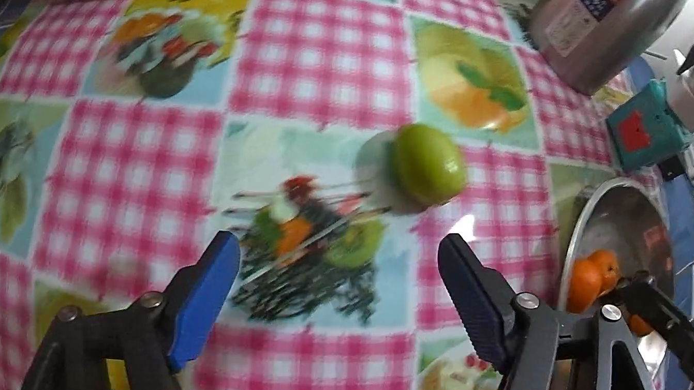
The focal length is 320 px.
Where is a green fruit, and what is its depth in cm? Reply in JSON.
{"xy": [429, 164], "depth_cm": 16.5}
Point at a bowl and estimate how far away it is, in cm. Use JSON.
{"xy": [605, 224], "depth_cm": 20.7}
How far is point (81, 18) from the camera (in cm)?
20.0
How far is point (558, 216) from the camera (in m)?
0.204
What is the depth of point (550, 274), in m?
0.184
